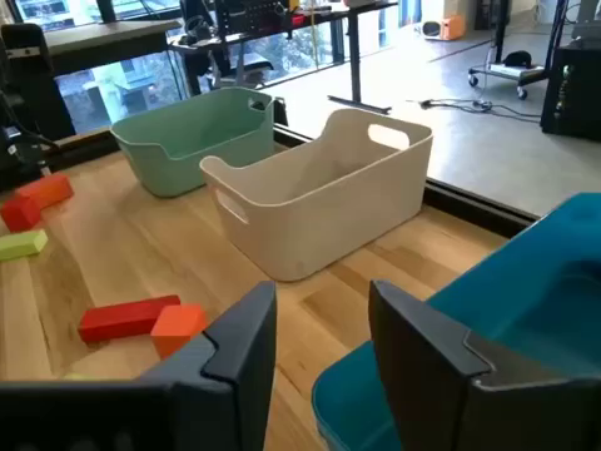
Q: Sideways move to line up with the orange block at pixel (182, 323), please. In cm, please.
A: Left by 8.4 cm
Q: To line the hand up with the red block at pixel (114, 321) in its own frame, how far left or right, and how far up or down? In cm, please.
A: Left by 14.7 cm and down by 12.5 cm
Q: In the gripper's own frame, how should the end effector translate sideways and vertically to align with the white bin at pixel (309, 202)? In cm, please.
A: Right by 0.5 cm and down by 3.5 cm
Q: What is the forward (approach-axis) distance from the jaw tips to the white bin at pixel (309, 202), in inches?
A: Approximately 7.8 in
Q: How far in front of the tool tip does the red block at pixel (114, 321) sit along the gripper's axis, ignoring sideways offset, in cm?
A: Approximately 17.4 cm
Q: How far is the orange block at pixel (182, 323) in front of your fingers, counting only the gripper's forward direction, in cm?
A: Approximately 14.3 cm
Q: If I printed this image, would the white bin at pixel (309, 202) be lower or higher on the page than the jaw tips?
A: Higher
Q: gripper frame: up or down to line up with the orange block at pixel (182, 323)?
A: Down
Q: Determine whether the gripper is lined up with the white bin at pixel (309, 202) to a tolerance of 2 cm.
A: Nope
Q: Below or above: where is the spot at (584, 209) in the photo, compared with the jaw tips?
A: Above
